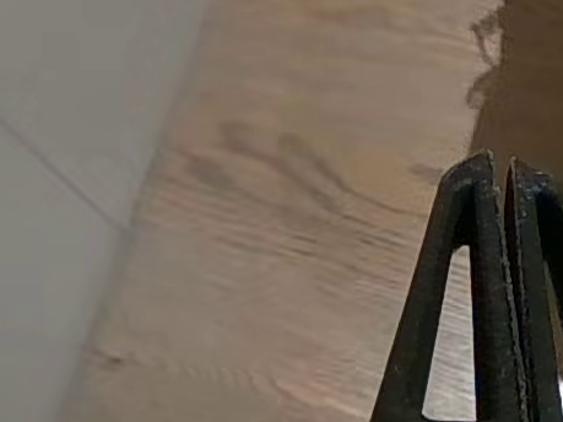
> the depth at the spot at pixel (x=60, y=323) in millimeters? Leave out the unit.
802
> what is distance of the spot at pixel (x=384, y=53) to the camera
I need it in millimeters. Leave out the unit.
950
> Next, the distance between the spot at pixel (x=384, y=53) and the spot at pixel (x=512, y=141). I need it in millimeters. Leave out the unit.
188
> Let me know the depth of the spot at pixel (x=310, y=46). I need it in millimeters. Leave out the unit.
969
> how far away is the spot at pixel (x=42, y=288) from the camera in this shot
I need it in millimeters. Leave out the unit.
735
